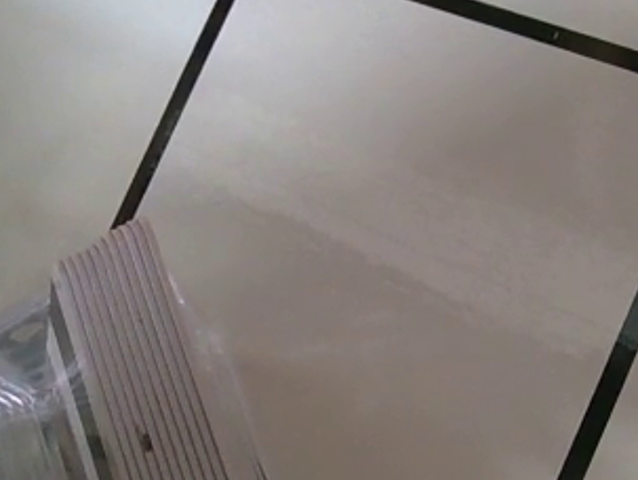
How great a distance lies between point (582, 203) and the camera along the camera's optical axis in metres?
0.146

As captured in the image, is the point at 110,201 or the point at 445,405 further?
the point at 110,201

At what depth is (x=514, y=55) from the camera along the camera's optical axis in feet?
0.508

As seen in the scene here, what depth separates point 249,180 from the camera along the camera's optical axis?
0.167 m

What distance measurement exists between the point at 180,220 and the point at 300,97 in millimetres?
34

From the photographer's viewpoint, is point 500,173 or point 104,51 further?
point 104,51

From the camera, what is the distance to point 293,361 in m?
0.156

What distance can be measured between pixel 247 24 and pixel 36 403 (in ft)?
0.321

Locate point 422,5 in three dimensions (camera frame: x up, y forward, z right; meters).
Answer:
(0.046, 0.163, 0.020)

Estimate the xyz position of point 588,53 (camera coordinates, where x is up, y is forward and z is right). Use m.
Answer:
(0.034, 0.151, 0.050)

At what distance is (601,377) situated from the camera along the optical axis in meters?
0.139

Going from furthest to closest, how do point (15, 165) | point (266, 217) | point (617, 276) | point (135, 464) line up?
point (15, 165), point (266, 217), point (617, 276), point (135, 464)

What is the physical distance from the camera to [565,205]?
0.146 metres

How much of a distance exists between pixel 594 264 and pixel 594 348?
15mm

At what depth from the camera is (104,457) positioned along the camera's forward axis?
8.3 cm

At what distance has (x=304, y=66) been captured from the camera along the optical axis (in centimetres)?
16.8

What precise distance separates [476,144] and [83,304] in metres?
0.090

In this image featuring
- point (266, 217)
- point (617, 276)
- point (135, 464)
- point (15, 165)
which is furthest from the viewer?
point (15, 165)

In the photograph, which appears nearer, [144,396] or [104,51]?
[144,396]

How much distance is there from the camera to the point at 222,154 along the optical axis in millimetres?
170

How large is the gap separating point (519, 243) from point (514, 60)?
0.035 metres

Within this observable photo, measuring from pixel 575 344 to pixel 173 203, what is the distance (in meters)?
0.083

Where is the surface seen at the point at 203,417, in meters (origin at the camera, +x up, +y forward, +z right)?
(-0.017, 0.080, -0.011)
